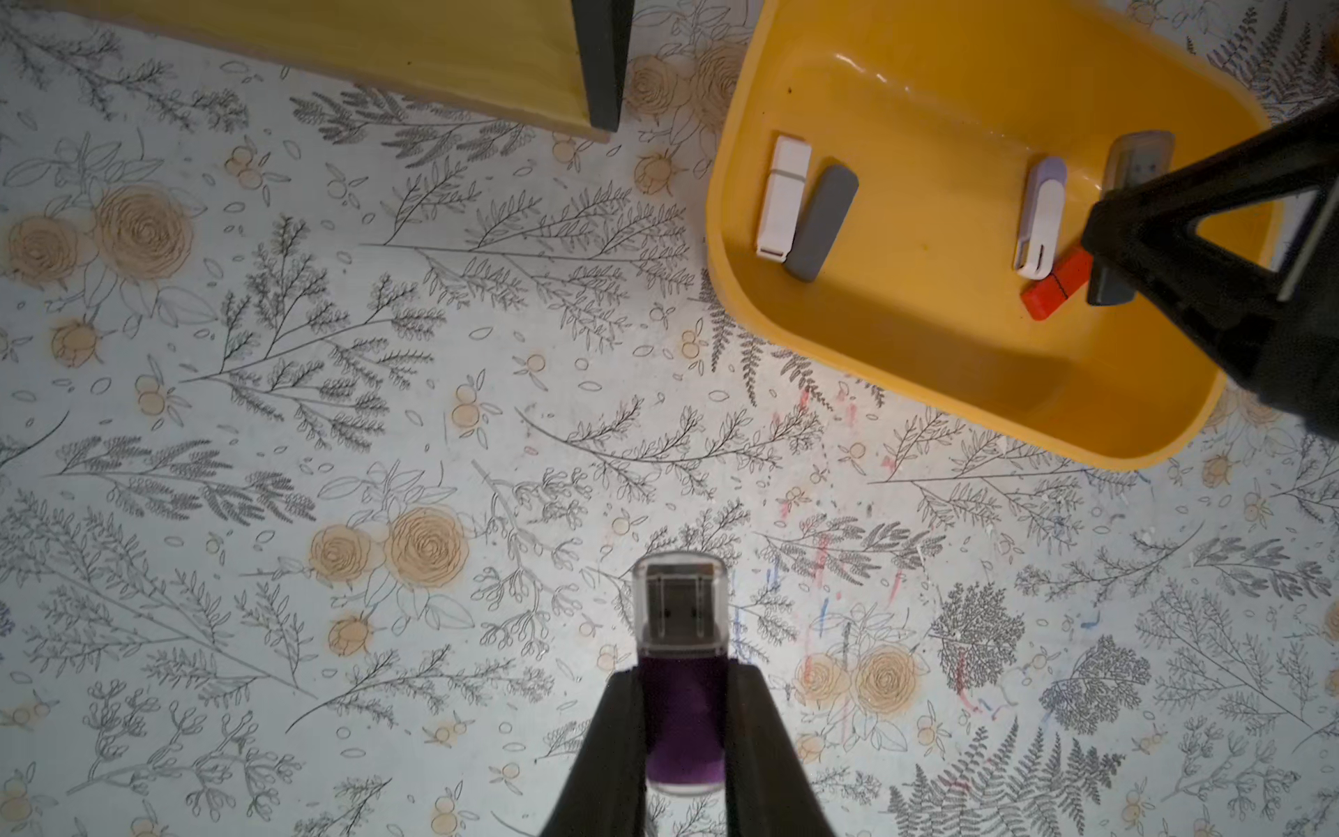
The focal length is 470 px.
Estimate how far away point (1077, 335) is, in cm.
26.5
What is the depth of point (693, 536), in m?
0.25
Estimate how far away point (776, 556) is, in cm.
25.7
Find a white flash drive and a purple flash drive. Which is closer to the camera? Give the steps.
White flash drive: pixel (788, 176), depth: about 23.0 cm
Purple flash drive: pixel (694, 681), depth: about 7.7 cm
Comparison: 7.7 < 23.0
Closer: purple flash drive
